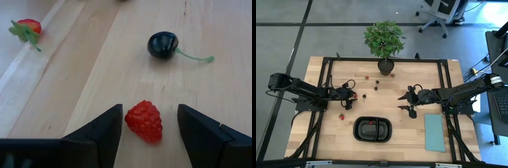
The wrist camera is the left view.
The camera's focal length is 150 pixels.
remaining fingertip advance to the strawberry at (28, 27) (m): 0.07
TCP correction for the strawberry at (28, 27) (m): 0.12 to the left and 0.06 up
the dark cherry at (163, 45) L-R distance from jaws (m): 0.01 to the right
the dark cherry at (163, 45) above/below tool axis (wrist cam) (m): 0.04 up
